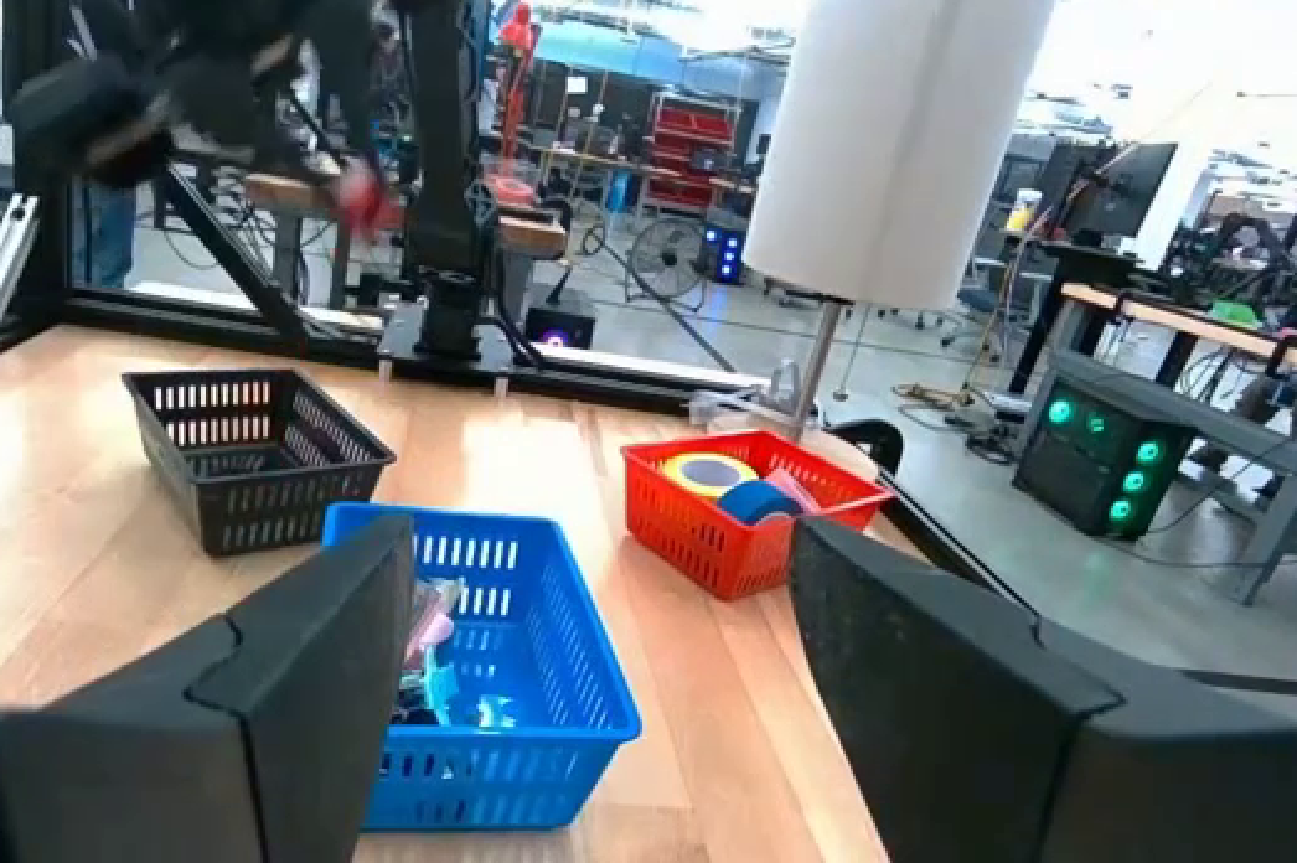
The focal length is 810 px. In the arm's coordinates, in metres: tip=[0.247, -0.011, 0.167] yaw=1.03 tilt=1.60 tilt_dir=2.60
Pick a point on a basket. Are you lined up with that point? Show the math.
Basket: at (469, 777)
Where the gripper would land, going straight down: below the image
Error right in the image: about -0.007 m
Error up in the image: about 0.115 m
Image right, in the arm's axes = (cos(yaw), sin(yaw)) = (cos(1.03), sin(1.03)) = (0.515, 0.857)
Image up, in the arm's axes = (-sin(yaw), cos(yaw)) = (-0.857, 0.515)
Move = error right * image right + error up * image up = -0.007 * (0.515, 0.857) + 0.115 * (-0.857, 0.515) = (-0.102, 0.053) m
Goal = tip + move = (0.247, -0.011) + (-0.102, 0.053) = (0.145, 0.042) m
Distance to move = sqrt((-0.102)^2 + 0.053^2) = 0.115 m
Lined up (within 0.02 m)? 0.115 >= 0.02, so no
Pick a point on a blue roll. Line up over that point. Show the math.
Blue roll: at (755, 502)
Where the gripper would land, going straight down: below the image
Error right in the image: about 0.139 m
Error up in the image: about 0.324 m
Image right, in the arm's axes = (cos(yaw), sin(yaw)) = (cos(1.03), sin(1.03)) = (0.515, 0.857)
Image up, in the arm's axes = (-sin(yaw), cos(yaw)) = (-0.857, 0.515)
Move = error right * image right + error up * image up = 0.139 * (0.515, 0.857) + 0.324 * (-0.857, 0.515) = (-0.206, 0.286) m
Goal = tip + move = (0.247, -0.011) + (-0.206, 0.286) = (0.041, 0.275) m
Distance to move = sqrt((-0.206)^2 + 0.286^2) = 0.352 m
Lined up before moving (within 0.02 m)? 0.352 >= 0.02, so no
